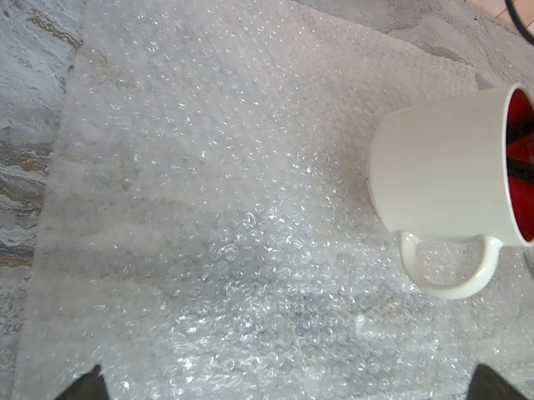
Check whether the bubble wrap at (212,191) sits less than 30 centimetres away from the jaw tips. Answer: yes
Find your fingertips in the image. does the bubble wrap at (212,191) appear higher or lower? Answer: higher
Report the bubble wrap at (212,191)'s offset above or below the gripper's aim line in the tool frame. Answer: down 1.1 inches
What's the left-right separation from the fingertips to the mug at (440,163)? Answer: right 3.3 inches
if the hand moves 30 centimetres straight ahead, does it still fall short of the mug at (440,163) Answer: no
